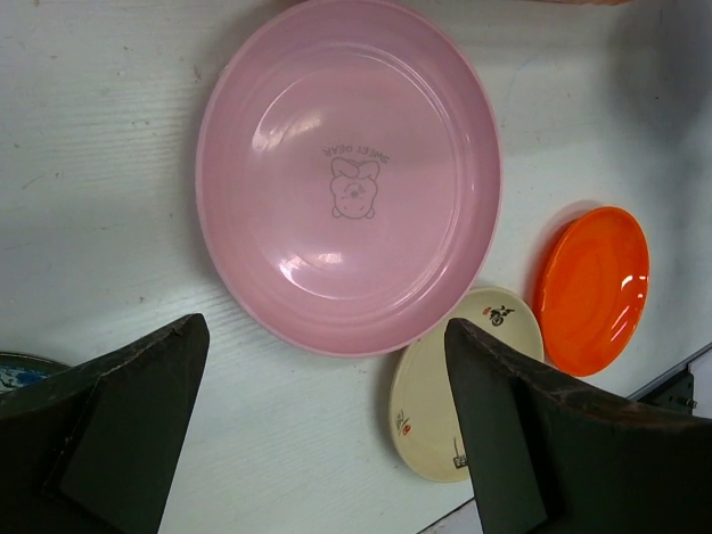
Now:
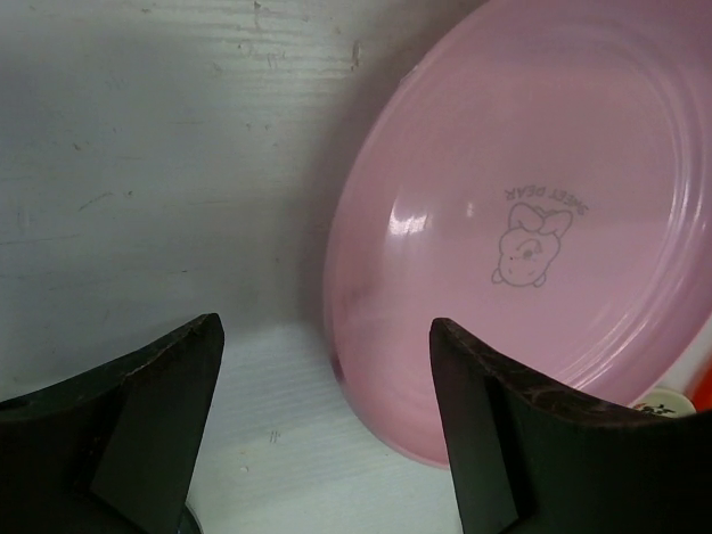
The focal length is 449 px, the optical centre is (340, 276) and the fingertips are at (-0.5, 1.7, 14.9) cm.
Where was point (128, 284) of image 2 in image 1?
[63, 240]
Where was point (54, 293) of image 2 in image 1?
[8, 252]
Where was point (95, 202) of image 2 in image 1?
[33, 182]
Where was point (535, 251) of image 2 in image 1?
[360, 191]
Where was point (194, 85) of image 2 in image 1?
[92, 100]
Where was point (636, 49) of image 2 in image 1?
[381, 51]
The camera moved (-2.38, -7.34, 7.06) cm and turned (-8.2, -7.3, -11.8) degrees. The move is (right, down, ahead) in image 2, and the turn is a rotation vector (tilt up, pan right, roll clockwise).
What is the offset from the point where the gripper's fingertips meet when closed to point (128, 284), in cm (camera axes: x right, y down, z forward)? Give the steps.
Match in image 1: (63, 240)
Lens distortion: small
Corrected for the turn = (63, 240) rotated by (8.2, 7.3, 11.8) degrees = (148, 130)
Shift in y = 130 − 284 = -154 px
Pixels from centre = 130 − 276 = -146 px
Depth = (focal length × move down − pixels from centre × move ahead) ÷ shift = (449 × (-7.34) − (-146) × 7.06) ÷ (-154) = (-3295.66 − (-1030.76)) ÷ (-154) = -2264.9 ÷ (-154) = 14.7 cm
Right of the camera = (x − centre x) × depth ÷ focal length = (128 − 340) × 14.7 ÷ 449 = -6.9 cm
Down from the camera = (y − centre y) × depth ÷ focal length = (284 − 276) × 14.7 ÷ 449 = 0.3 cm
From the fingertips = (right, down, depth) − fingertips = (-6.9, 0.3, 14.7) − (-0.5, 1.7, 14.9) = (-6.4, -1.4, -0.2) cm
Would the fingertips close on that exact spot? no
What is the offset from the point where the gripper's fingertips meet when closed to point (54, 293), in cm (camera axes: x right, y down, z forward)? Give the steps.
Match in image 1: (8, 252)
Lens distortion: small
Corrected for the turn = (8, 252) rotated by (8.2, 7.3, 11.8) degrees = (99, 133)
Shift in y = 133 − 293 = -160 px
Pixels from centre = 133 − 276 = -143 px
Depth = (focal length × move down − pixels from centre × move ahead) ÷ shift = (449 × (-7.34) − (-143) × 7.06) ÷ (-160) = (-3295.66 − (-1009.58)) ÷ (-160) = -2286.08 ÷ (-160) = 14.3 cm
Right of the camera = (x − centre x) × depth ÷ focal length = (54 − 340) × 14.3 ÷ 449 = -9.1 cm
Down from the camera = (y − centre y) × depth ÷ focal length = (293 − 276) × 14.3 ÷ 449 = 0.5 cm
From the fingertips = (right, down, depth) − fingertips = (-9.1, 0.5, 14.3) − (-0.5, 1.7, 14.9) = (-8.6, -1.2, -0.6) cm
Would the fingertips close on that exact spot? no
